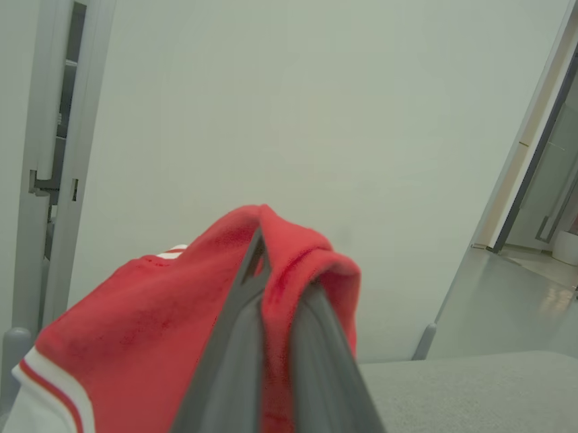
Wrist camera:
Pixel (539, 173) lies at roughly 3947 millimeters from the camera.
Pixel (115, 222) appears at a camera distance of 523 millimeters.
Pixel (291, 150) is at a depth of 620 millimeters.
Pixel (509, 216) is at a depth of 3936 millimeters.
Between pixel (431, 22) and pixel (291, 60), the one closer to the camera is pixel (291, 60).
The camera sees pixel (287, 105) at a depth of 589 millimeters.
The straight-line distance between pixel (115, 222) and pixel (291, 60) is 408 millimeters.
